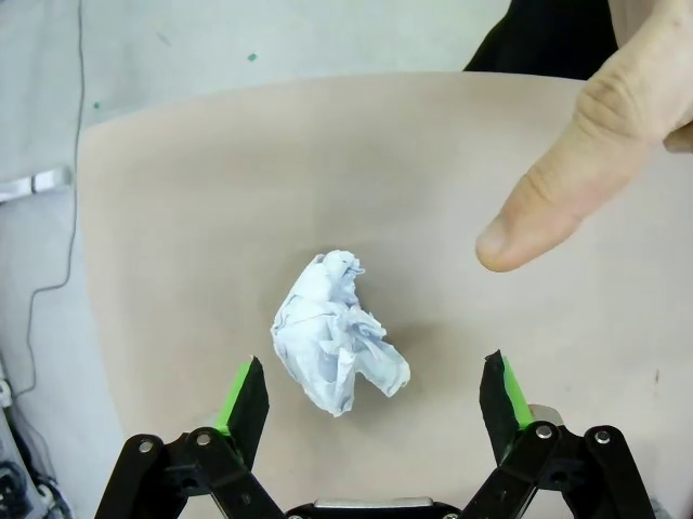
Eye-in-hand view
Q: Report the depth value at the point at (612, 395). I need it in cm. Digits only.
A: 17.9
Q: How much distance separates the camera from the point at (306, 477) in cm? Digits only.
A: 18.1
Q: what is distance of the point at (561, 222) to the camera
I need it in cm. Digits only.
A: 7.2
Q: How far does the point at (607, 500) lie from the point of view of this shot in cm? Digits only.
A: 6.4
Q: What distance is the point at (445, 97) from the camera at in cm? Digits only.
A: 16.0
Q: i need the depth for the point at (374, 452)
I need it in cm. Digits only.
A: 18.0
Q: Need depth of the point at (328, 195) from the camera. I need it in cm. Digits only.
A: 16.5
